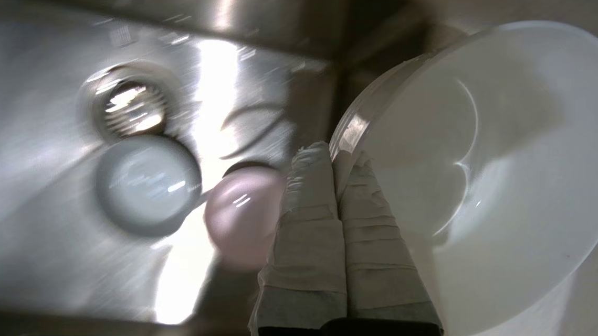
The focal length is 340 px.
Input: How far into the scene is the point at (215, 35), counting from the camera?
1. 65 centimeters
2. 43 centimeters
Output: 2
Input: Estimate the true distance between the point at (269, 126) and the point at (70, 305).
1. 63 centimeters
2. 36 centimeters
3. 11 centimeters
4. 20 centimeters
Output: 2
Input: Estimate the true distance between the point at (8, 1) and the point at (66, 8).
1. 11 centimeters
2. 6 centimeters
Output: 2
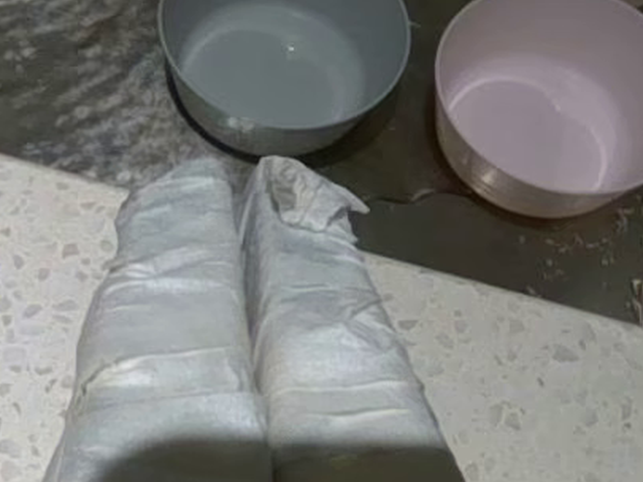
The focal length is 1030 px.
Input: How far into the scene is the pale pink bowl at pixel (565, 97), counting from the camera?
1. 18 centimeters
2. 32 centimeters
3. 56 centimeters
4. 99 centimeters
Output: 3
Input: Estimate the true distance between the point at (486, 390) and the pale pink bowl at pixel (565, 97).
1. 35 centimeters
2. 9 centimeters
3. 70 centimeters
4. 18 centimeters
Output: 1
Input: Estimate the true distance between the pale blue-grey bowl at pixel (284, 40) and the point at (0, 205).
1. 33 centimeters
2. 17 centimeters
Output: 1
